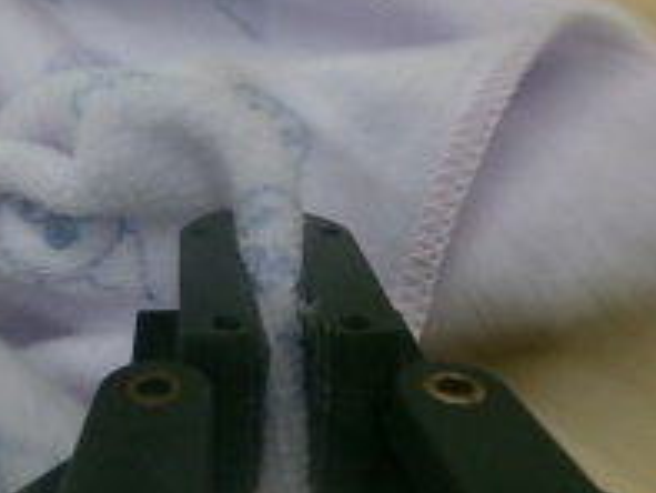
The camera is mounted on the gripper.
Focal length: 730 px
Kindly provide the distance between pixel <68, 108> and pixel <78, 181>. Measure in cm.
2 centimetres
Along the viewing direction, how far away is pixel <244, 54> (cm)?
19 centimetres
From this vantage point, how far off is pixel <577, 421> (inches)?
6 inches
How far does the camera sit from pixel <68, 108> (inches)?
6 inches
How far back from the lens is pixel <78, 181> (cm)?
14 centimetres
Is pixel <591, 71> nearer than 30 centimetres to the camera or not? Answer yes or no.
Yes
